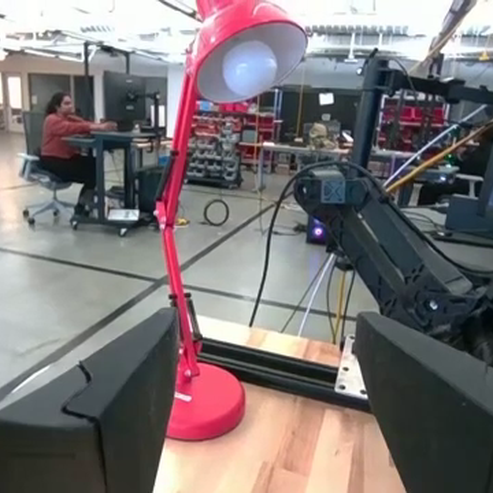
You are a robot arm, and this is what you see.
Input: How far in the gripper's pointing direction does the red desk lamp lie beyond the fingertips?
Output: 38.2 cm
